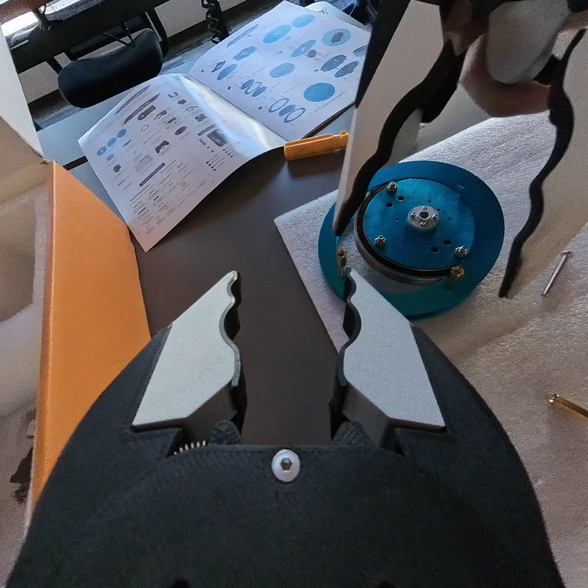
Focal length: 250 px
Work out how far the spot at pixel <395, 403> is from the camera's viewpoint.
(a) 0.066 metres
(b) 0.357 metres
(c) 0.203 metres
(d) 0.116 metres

a

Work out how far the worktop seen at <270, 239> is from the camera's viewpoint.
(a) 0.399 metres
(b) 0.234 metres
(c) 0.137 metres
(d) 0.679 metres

b

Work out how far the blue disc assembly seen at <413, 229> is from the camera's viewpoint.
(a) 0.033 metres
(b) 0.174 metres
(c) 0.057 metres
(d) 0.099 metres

b

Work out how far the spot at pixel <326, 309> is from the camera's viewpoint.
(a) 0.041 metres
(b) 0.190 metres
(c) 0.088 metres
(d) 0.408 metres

b

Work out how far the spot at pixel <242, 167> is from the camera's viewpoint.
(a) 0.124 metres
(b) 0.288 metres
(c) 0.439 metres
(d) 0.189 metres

b

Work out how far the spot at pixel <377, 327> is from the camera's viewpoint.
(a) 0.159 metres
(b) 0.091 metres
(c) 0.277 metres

b

